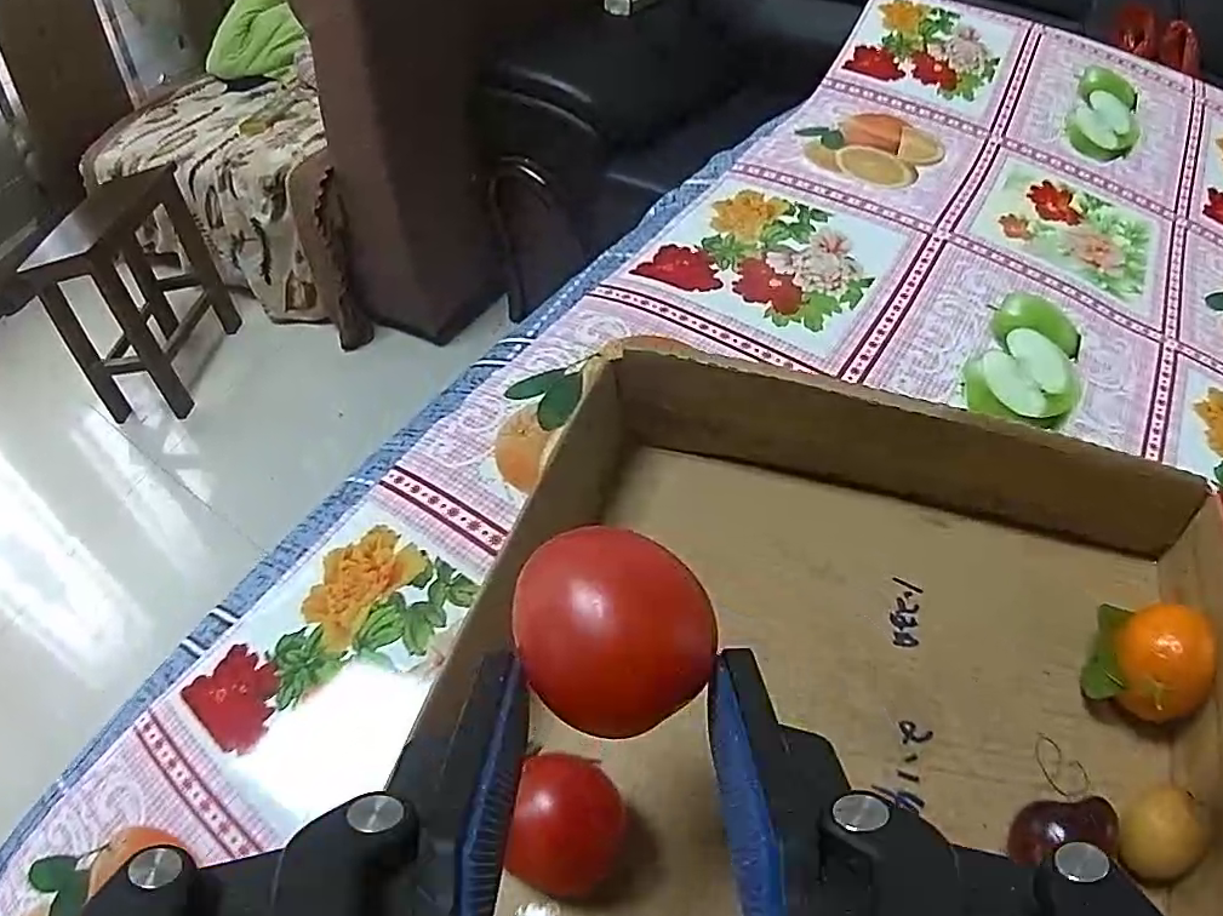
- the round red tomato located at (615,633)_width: 3.0cm
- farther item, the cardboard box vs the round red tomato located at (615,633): the cardboard box
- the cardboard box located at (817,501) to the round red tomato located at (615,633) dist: 13.8cm
